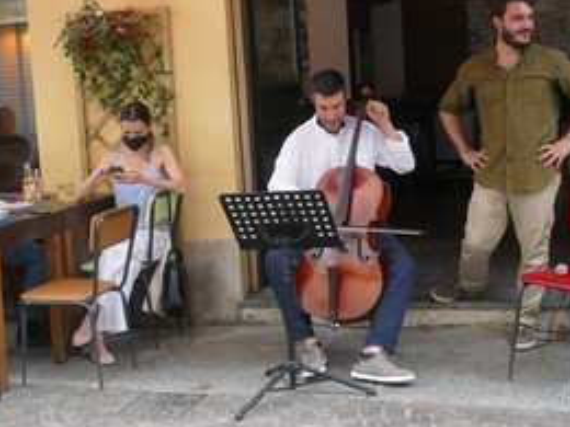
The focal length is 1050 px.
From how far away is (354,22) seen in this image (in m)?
11.5

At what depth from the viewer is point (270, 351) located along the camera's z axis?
19.4ft

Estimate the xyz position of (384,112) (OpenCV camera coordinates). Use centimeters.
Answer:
(48, -48, 500)

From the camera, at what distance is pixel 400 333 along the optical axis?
18.9 ft

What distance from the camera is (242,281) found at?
21.5 ft

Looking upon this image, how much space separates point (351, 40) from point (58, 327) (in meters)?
6.19

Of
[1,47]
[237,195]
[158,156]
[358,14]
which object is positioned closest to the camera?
[237,195]

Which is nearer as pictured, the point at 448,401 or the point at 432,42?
the point at 448,401

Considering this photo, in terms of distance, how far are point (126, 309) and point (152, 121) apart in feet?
4.19

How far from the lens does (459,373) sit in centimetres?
528

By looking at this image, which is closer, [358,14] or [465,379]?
[465,379]

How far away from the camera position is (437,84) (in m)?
12.4

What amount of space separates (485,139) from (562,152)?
476 mm

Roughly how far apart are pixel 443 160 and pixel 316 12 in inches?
110

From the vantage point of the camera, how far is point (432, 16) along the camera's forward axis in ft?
40.2

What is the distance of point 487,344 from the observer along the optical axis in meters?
5.72

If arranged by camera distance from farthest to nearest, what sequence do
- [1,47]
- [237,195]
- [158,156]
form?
[1,47] → [158,156] → [237,195]

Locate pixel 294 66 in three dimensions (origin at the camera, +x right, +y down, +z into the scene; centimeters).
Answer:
(8, -110, 789)

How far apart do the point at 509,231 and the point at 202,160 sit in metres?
3.15

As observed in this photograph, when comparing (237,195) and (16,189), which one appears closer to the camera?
(237,195)

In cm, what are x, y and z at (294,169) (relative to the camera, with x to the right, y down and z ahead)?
(5, -22, 538)

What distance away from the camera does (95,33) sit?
633 cm

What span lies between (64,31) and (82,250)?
1.34m
